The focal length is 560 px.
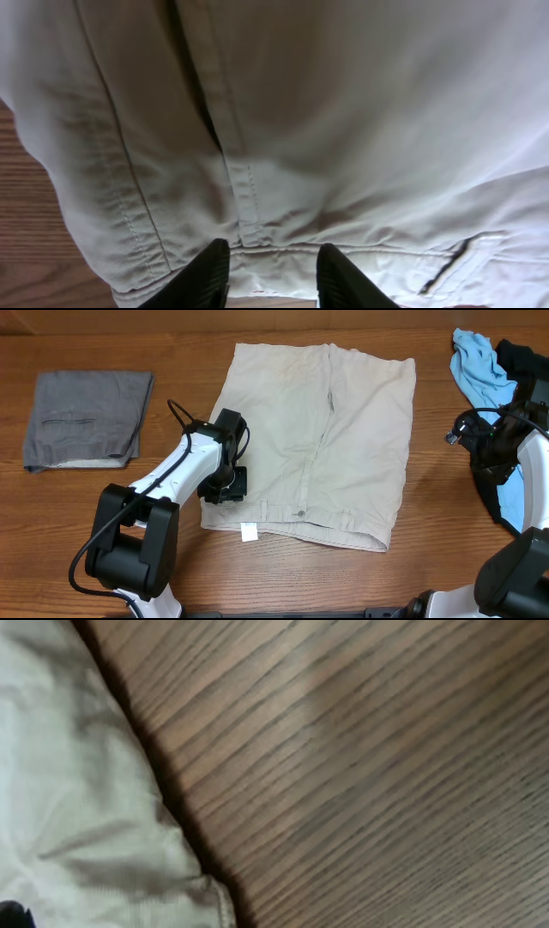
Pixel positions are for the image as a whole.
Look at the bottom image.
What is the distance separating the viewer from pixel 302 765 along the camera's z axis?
22.9 centimetres

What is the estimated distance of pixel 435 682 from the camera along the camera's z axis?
20.5 centimetres

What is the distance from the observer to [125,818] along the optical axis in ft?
0.823

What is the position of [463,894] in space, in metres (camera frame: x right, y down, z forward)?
(0.077, 0.048, 0.229)

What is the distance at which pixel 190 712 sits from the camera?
0.766 feet

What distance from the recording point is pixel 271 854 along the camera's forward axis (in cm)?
24.5

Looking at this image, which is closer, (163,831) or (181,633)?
(181,633)

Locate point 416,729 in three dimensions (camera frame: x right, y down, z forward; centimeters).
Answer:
(5.4, -1.7, 21.3)

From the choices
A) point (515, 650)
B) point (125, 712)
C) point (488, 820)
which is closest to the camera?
point (515, 650)

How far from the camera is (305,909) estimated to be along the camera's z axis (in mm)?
249

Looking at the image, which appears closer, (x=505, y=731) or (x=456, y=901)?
(x=505, y=731)

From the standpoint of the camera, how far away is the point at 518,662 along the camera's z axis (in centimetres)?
19.6

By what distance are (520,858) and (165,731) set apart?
0.500 ft

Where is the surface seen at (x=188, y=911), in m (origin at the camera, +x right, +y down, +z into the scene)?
(-0.038, 0.061, 0.257)

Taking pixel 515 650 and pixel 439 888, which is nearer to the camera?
pixel 515 650

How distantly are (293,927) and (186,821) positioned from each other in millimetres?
66

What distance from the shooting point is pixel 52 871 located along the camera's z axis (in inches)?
10.48

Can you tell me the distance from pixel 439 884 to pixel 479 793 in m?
0.042

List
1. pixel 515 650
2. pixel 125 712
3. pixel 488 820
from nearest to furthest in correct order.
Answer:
1. pixel 515 650
2. pixel 488 820
3. pixel 125 712

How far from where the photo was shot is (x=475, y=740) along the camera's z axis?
0.684 feet

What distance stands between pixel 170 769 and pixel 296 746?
57 millimetres

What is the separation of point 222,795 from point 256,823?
1.9 cm
